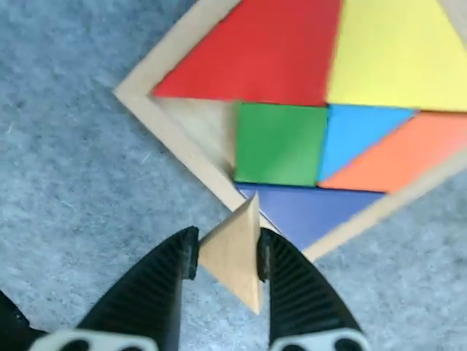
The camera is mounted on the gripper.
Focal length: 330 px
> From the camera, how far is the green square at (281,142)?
approximately 5.3 inches
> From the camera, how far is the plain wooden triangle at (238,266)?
approximately 4.7 inches
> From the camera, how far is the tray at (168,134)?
approximately 5.4 inches
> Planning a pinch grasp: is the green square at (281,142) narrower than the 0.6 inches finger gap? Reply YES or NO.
NO
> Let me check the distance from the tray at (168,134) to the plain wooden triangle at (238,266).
approximately 2.4 inches
